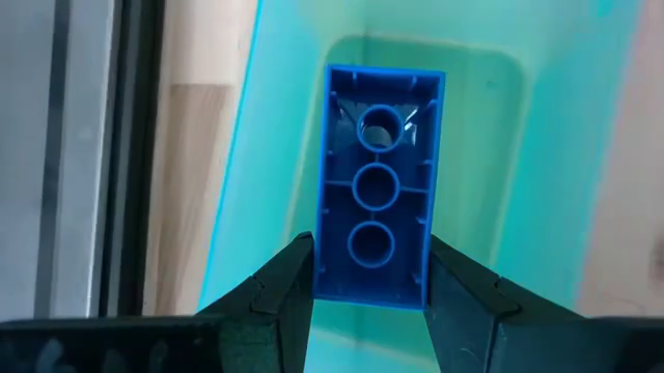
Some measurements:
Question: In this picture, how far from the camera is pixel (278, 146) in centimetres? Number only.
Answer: 18.9

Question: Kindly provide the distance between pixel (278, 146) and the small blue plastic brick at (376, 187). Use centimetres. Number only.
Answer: 10.6

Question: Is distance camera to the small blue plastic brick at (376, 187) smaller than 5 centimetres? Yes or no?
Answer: No.

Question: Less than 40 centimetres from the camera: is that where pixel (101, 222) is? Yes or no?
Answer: Yes.

